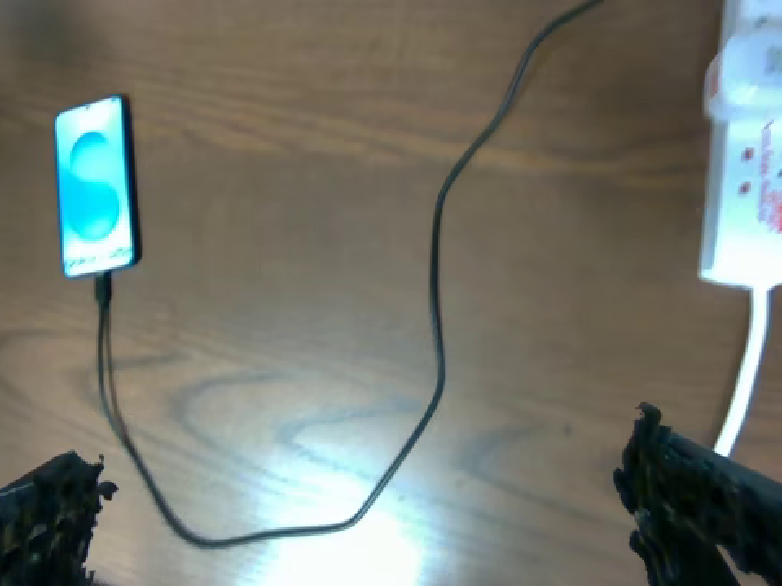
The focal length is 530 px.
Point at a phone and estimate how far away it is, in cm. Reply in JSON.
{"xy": [92, 127], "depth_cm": 47.4}
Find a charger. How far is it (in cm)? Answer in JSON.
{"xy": [779, 87], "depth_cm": 30.2}
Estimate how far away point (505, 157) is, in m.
0.392
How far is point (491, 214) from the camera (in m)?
0.390
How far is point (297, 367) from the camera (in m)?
0.414
